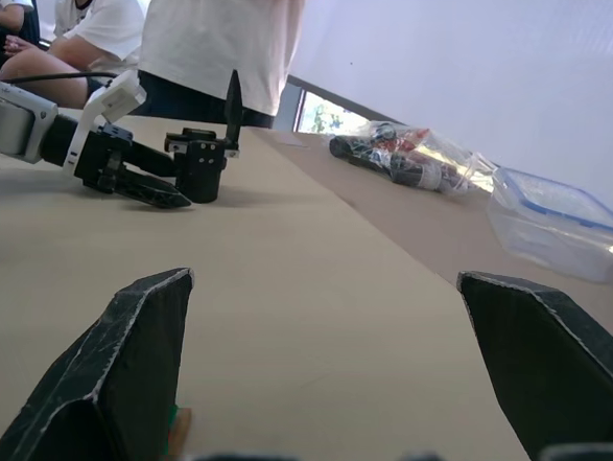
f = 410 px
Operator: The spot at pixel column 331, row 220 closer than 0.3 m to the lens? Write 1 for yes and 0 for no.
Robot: 0
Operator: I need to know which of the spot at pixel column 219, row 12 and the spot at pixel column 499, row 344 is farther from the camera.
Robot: spot at pixel column 219, row 12
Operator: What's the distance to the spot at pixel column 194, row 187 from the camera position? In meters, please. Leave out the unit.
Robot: 0.429
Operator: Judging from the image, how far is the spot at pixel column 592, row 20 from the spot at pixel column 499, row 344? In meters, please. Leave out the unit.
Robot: 0.916
